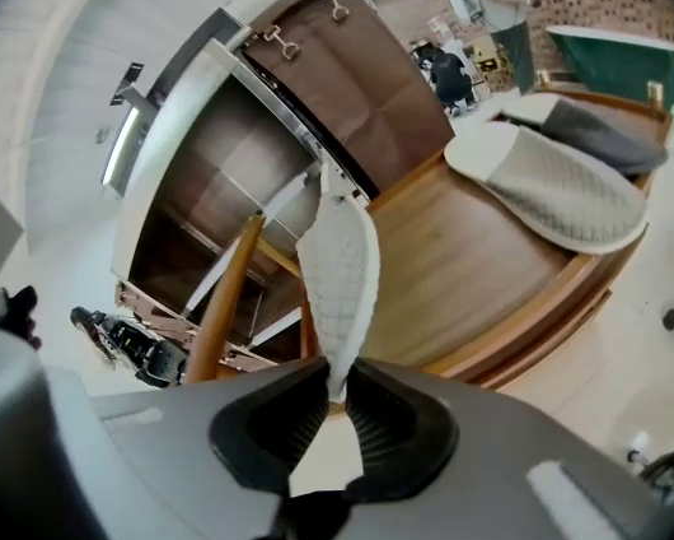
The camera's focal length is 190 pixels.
Straight-line distance, the low rack near (466, 265) to point (450, 266): 0.6 inches.
In this image, the depth of point (450, 266) is roughly 7.4 inches.
The z-distance from the camera to the low rack near (466, 265) is 7.0 inches.
